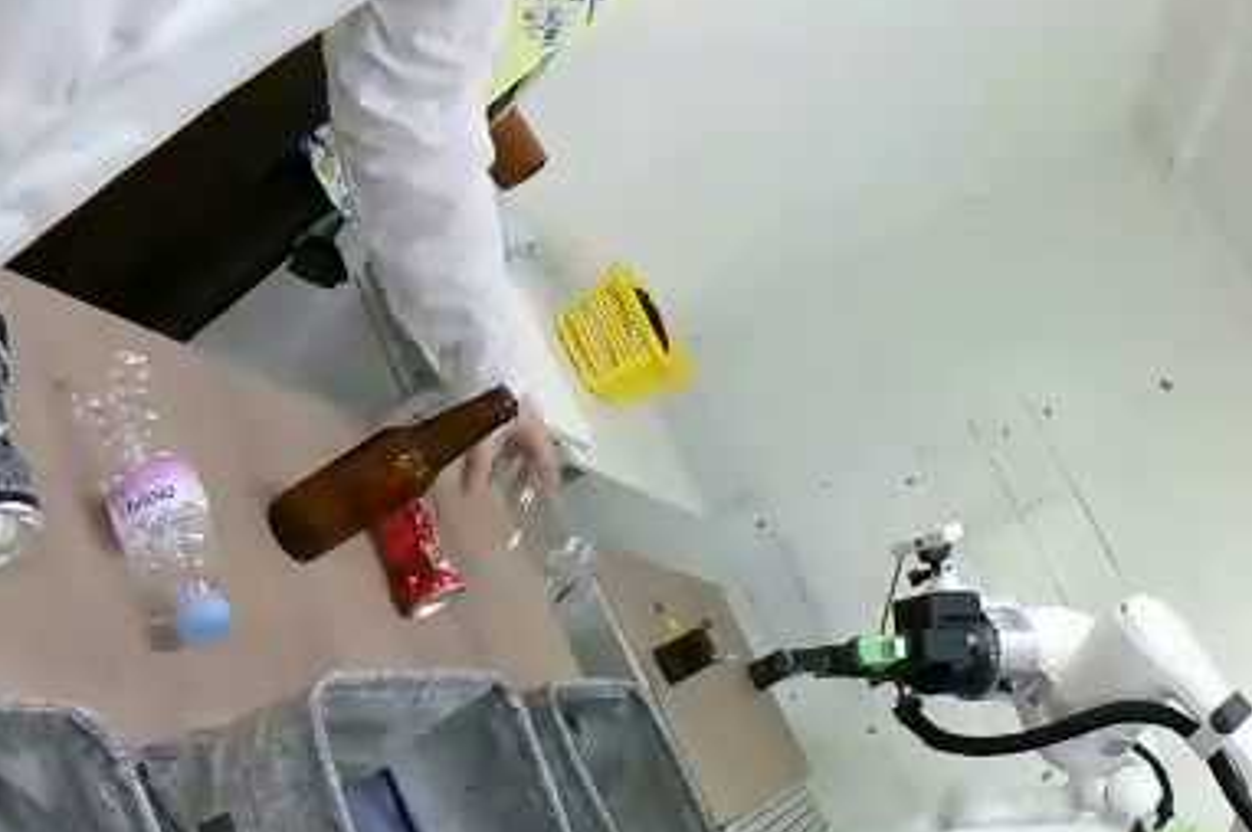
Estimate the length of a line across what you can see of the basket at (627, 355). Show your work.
True size ~ 28.2 cm
Opposite edges: (586, 291), (650, 394)
Size in the image = sqrt((650 - 586)**2 + (394 - 291)**2) = 121 px
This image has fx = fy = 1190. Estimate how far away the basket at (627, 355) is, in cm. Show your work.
Distance = focal length * true size / size in the image = 1190 * 28.2 / 121 = 277.3 cm
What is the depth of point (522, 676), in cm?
111.6
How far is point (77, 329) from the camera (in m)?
0.65
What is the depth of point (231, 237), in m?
1.15
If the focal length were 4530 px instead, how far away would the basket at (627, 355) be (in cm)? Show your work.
Distance = focal length * true size / size in the image = 4530 * 28.2 / 121 = 1055.8 cm
